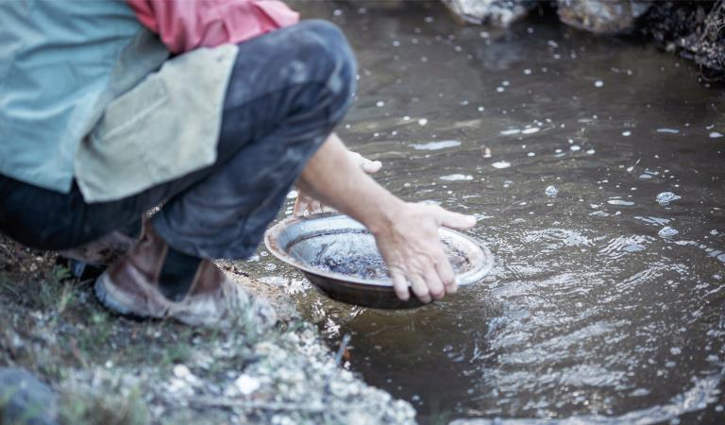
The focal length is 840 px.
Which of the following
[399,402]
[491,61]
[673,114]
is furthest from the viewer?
[491,61]

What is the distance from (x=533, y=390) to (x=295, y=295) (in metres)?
1.31

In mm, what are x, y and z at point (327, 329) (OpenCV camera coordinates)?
(-154, 508, 3672)

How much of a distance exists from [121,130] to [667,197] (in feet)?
10.8

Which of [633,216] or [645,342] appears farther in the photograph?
[633,216]

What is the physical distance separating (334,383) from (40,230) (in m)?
1.13

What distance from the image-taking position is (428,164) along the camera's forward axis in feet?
18.0

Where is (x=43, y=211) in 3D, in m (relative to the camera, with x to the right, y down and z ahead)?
(-1.03, 0.00, 2.72)

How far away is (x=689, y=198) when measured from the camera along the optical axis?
4.71 metres

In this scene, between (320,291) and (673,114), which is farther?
(673,114)

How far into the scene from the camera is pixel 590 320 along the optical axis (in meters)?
3.60

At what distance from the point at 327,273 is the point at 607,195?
2.30 metres

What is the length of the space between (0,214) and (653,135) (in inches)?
168

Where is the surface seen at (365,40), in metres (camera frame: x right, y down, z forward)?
(0.03, -1.74, 8.52)

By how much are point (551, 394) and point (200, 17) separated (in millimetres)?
1820

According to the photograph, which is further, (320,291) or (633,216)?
(633,216)

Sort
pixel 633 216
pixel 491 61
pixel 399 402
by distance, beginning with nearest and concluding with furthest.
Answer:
pixel 399 402 → pixel 633 216 → pixel 491 61

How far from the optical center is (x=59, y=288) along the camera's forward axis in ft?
10.4

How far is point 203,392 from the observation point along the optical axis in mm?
2791

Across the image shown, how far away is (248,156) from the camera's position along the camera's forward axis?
2666 mm

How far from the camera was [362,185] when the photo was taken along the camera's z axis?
2.81 m

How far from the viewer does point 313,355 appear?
3322 mm

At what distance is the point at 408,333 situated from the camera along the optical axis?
11.9 feet
